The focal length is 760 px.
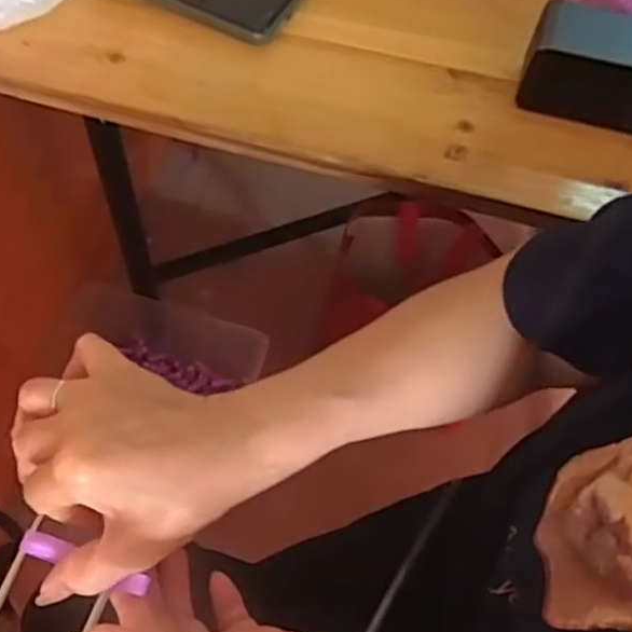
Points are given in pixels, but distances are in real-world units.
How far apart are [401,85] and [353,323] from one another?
0.436m

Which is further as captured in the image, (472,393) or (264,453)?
(472,393)

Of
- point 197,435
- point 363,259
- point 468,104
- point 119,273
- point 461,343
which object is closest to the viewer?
point 197,435

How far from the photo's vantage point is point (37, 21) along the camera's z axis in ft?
1.893

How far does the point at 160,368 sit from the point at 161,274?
16.2cm

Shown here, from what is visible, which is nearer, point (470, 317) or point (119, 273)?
point (470, 317)

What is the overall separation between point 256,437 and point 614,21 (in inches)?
14.76

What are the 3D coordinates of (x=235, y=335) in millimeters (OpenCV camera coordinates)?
(-123, 32, 1156)

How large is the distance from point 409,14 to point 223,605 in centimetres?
44.9

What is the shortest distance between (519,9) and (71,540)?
0.493 metres

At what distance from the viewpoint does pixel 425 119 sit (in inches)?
22.05

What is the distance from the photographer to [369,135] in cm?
54.8

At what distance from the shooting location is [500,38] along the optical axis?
59.0 centimetres

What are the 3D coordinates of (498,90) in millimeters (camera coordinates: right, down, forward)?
(128, -159, 575)

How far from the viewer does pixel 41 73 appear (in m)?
0.558

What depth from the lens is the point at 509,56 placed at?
22.90 inches

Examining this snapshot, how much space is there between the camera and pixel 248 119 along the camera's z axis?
544mm

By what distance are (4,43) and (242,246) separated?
0.662m

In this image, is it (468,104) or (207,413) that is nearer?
(207,413)

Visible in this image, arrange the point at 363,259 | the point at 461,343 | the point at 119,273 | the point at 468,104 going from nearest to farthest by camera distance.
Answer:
the point at 461,343 < the point at 468,104 < the point at 363,259 < the point at 119,273

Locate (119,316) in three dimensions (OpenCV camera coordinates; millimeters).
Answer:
(-316, 2, 1205)

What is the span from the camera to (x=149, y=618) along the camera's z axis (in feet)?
1.158

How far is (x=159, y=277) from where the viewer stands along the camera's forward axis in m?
1.169
